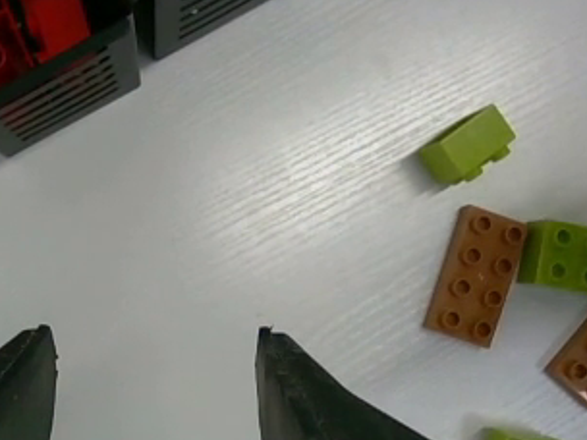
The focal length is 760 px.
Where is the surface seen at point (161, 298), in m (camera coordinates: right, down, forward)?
(-0.064, 0.038, 0.358)

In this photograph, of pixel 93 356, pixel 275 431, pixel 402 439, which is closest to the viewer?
pixel 402 439

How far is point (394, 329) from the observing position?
37.7 cm

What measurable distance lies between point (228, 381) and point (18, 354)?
0.801ft

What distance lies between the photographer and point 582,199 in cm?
39.8

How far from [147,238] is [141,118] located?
0.058 metres

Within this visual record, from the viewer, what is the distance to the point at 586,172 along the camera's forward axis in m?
0.400

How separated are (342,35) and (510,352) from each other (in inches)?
6.94

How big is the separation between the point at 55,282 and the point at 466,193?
0.206 metres

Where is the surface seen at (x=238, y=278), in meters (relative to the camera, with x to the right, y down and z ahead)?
(-0.027, 0.029, 0.366)

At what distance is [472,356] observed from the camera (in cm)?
38.3

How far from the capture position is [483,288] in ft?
1.237

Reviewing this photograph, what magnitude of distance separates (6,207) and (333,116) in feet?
0.539

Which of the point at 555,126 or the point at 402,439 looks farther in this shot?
the point at 555,126

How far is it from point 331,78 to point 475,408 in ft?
0.579

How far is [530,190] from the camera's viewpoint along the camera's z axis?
39.4 cm

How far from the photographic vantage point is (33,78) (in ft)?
0.850

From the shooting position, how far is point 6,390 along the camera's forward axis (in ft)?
0.346

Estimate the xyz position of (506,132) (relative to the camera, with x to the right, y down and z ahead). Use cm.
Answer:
(9.5, -3.9, 36.1)

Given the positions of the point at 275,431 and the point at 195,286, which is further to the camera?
the point at 195,286

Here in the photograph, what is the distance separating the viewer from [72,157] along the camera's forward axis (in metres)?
0.355

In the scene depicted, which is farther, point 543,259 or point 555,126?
point 555,126

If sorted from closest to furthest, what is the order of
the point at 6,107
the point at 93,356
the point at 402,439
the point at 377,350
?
the point at 402,439 < the point at 6,107 < the point at 93,356 < the point at 377,350
